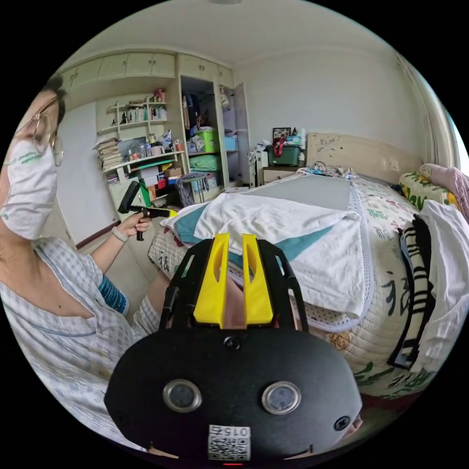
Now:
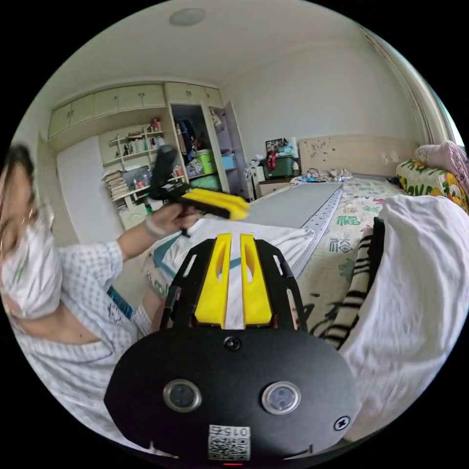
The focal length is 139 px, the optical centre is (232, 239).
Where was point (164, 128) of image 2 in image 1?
[168, 100]
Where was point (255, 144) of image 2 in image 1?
[261, 129]
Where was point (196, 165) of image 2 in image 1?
[197, 142]
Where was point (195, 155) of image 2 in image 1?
[197, 131]
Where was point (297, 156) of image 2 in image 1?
[304, 148]
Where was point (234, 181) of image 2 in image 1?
[234, 164]
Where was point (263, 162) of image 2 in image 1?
[269, 148]
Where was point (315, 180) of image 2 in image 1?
[322, 173]
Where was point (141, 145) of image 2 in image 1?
[141, 114]
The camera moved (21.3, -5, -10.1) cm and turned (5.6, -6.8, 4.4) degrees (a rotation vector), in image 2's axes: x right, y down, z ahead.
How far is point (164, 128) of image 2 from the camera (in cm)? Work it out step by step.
In image 1: (168, 100)
Lens distortion: too large to triangulate
Estimated depth ≈ 195.0 cm
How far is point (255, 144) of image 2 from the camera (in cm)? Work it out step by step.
In image 1: (261, 129)
Lens distortion: too large to triangulate
Estimated depth ≈ 236.6 cm
